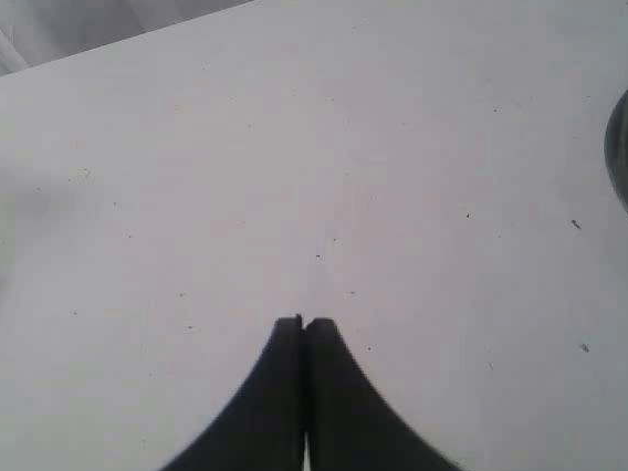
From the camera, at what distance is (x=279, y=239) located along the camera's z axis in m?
0.354

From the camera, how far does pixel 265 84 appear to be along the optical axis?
525mm

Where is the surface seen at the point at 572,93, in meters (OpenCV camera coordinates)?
(0.178, -0.098, 0.381)

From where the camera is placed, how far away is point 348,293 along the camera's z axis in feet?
1.002

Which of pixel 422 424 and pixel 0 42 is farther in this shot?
pixel 0 42

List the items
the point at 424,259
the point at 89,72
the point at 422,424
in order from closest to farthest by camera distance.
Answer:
1. the point at 422,424
2. the point at 424,259
3. the point at 89,72

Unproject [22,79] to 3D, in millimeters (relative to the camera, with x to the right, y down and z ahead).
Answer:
(-402, -216, 738)

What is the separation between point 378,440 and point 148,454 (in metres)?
0.229

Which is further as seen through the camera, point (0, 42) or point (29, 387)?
point (0, 42)

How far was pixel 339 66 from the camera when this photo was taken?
1.671 feet

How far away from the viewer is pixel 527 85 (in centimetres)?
40.2

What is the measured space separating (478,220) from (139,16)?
0.611m

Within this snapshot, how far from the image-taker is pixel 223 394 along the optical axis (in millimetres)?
282

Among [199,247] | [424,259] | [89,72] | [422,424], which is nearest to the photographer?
[422,424]

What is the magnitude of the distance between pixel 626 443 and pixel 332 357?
174 mm

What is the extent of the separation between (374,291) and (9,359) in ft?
0.761

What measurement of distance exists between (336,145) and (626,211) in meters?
0.198

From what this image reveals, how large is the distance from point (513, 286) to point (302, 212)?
5.71 inches

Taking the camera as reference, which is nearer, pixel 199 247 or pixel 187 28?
pixel 199 247

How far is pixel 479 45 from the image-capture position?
1.526 ft

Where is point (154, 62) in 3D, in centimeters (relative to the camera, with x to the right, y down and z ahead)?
(-19.4, -21.0, 65.0)

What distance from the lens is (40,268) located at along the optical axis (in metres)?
0.402

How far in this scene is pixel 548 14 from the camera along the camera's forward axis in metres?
0.469
